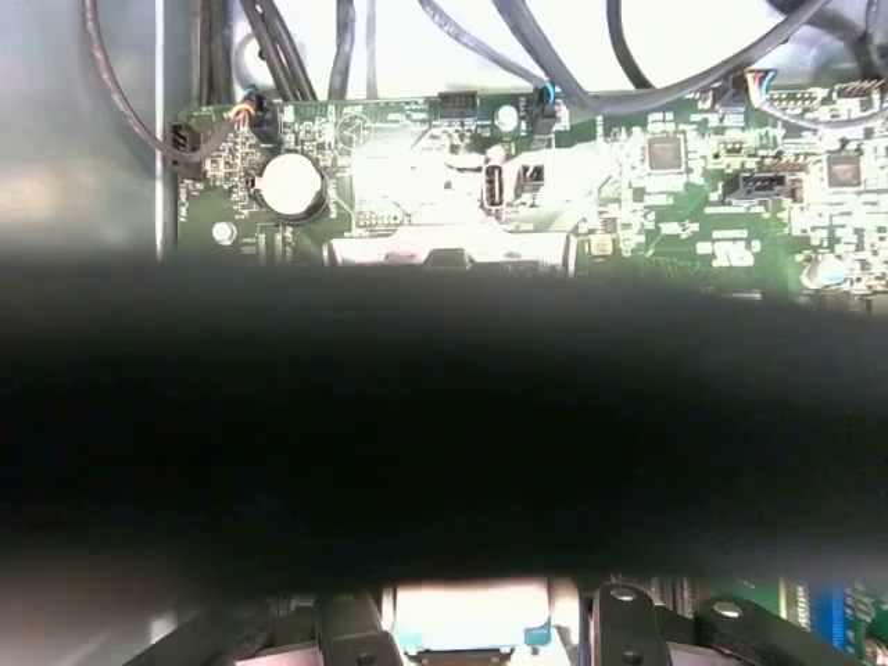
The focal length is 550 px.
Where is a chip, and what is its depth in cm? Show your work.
Position in the image: (663, 149)
Opposite edges: (666, 136), (666, 171)
Size in the image = 171 − 136 = 35 px
Actual size ≈ 1.2 cm
Depth = focal length × actual size / size in the image = 550 × 1.2 / 35 = 18.9 cm
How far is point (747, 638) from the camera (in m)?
0.112
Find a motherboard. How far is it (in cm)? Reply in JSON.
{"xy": [701, 193], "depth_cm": 17.9}
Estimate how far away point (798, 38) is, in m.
0.188
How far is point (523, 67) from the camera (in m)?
0.194
